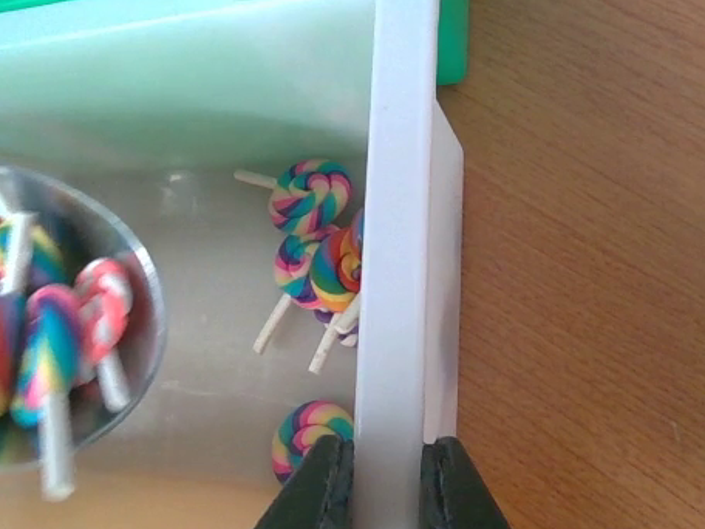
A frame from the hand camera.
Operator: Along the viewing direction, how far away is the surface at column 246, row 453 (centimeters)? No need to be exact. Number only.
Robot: 17
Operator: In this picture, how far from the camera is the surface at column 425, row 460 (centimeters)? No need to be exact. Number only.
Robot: 8
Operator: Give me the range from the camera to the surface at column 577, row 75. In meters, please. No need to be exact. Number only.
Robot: 0.17
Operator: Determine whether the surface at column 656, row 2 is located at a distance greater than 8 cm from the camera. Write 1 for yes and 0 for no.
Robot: 1
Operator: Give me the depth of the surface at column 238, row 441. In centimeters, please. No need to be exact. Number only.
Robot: 17
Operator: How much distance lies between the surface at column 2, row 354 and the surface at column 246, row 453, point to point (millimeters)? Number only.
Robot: 71
